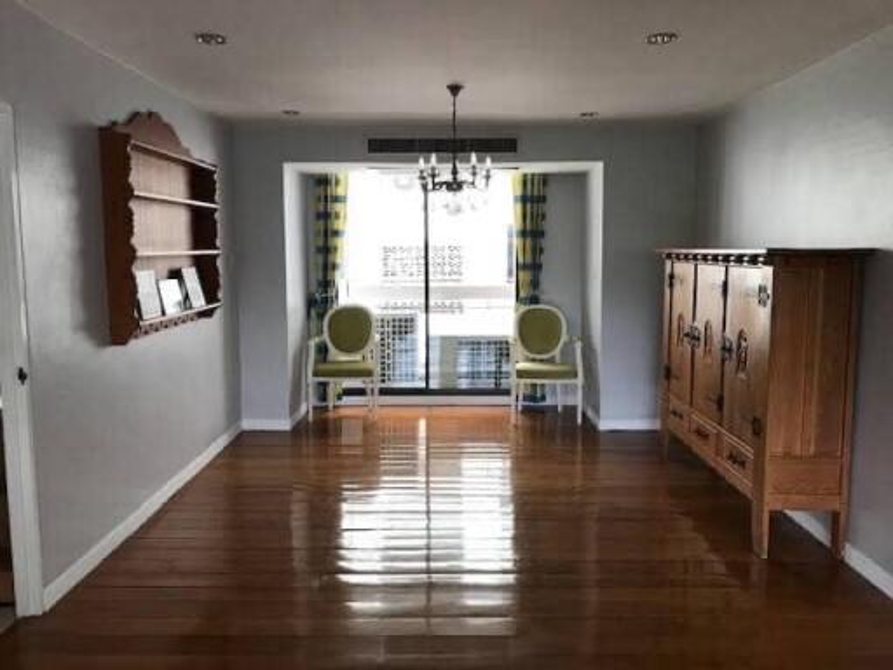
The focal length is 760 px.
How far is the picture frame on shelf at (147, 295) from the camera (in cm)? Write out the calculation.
Edge pixels: (143, 270), (152, 319)
Physical span ~ 26.2 cm
Span in the image = sqrt((152 - 143)**2 + (319 - 270)**2) = 50 px
Distance from the camera = focal length * physical span / span in the image = 760 * 26.2 / 50 = 398.2 cm
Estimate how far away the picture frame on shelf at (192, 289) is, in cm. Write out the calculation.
Edge pixels: (187, 266), (199, 308)
Physical span ~ 27.0 cm
Span in the image = sqrt((199 - 187)**2 + (308 - 266)**2) = 44 px
Distance from the camera = focal length * physical span / span in the image = 760 * 27.0 / 44 = 466.4 cm
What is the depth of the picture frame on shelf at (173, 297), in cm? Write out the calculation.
Edge pixels: (166, 278), (175, 314)
Physical span ~ 21.1 cm
Span in the image = sqrt((175 - 166)**2 + (314 - 278)**2) = 37 px
Distance from the camera = focal length * physical span / span in the image = 760 * 21.1 / 37 = 433.4 cm
